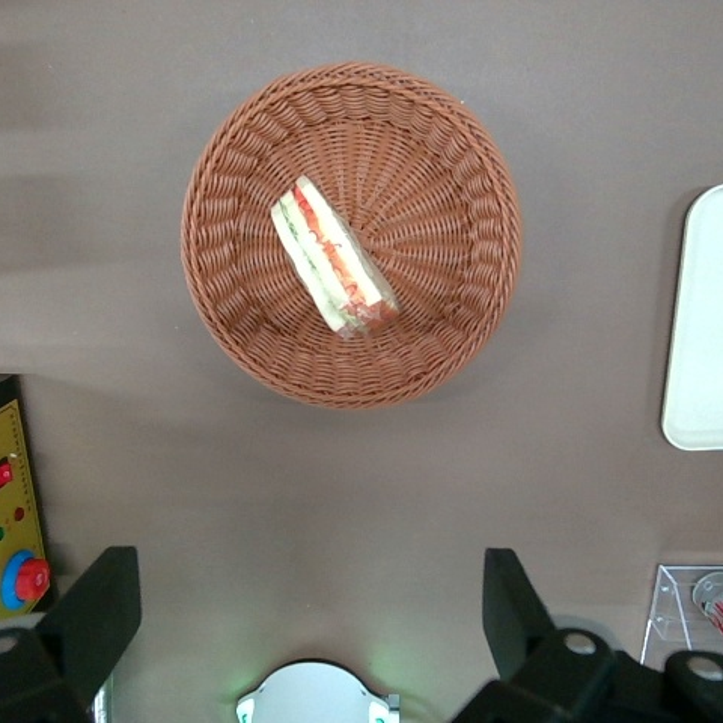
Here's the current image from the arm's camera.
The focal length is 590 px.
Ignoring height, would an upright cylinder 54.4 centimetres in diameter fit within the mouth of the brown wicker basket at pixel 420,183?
No
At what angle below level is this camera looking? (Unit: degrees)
73
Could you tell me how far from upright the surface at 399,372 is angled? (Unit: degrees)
37
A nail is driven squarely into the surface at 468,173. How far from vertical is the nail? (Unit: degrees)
64
